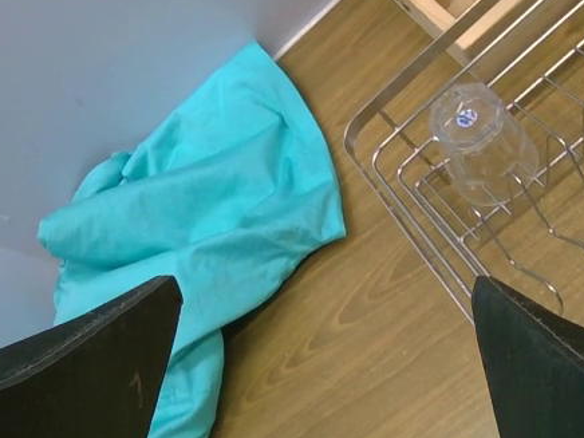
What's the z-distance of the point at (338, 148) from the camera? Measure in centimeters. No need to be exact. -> 51
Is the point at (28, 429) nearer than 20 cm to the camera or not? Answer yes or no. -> yes
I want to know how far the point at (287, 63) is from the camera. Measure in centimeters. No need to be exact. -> 60
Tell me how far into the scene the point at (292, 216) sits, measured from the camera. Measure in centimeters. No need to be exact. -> 45
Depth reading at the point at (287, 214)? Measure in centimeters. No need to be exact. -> 45
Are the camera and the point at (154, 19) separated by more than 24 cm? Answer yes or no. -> yes
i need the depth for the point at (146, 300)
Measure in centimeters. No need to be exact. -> 13
